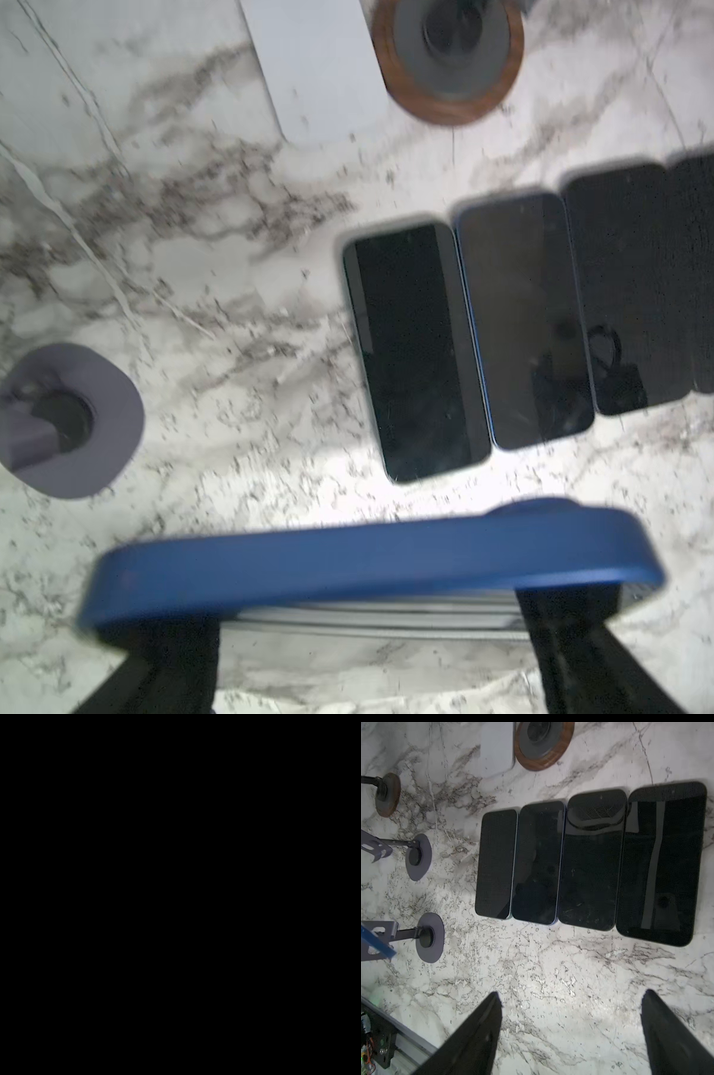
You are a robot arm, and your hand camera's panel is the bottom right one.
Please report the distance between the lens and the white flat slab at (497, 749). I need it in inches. 12.2 in
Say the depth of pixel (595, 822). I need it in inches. 8.5 in
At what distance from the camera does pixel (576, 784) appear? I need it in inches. 9.4 in
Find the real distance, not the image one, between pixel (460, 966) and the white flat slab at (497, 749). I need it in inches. 12.7 in
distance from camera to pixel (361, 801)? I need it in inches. 22.9 in
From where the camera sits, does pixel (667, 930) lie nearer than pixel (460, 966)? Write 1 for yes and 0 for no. 1
